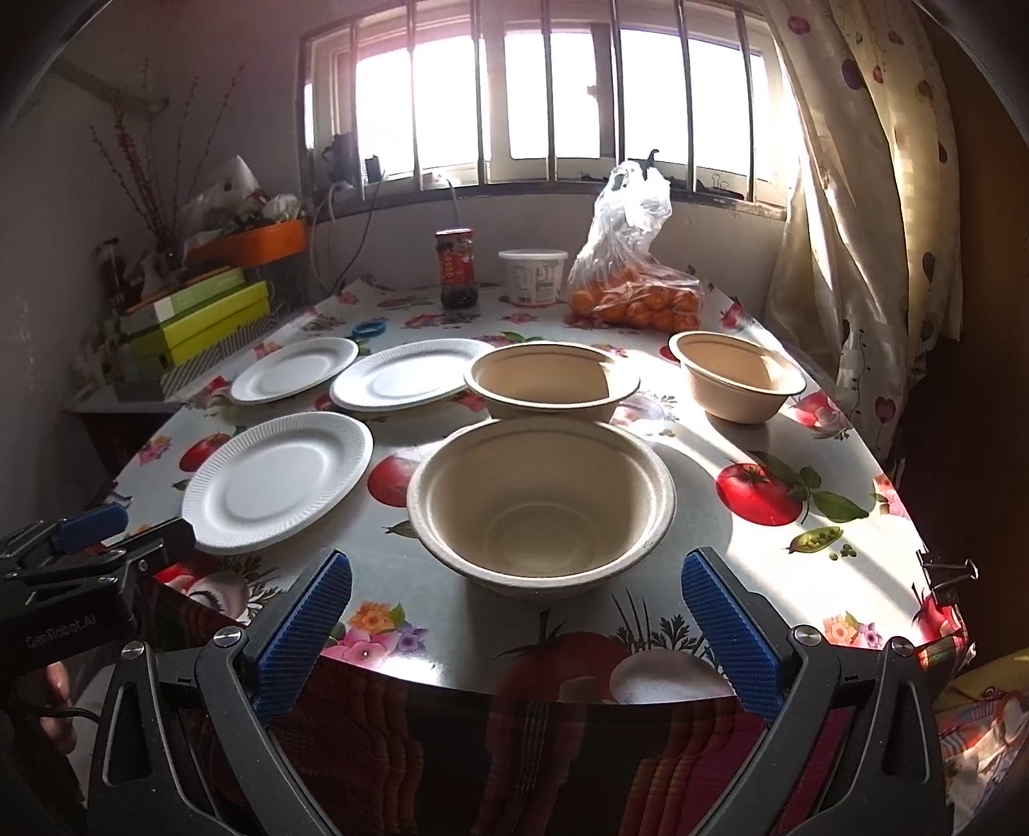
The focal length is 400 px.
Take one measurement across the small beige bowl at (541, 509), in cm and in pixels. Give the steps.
Actual size: about 12.3 cm
Edges: (410, 518), (675, 498)
Size in the image = sqrt((675 - 410)^2 + (518 - 498)^2) = 266 px
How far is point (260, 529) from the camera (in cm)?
22.3
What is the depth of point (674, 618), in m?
0.167
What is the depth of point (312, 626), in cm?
8.0
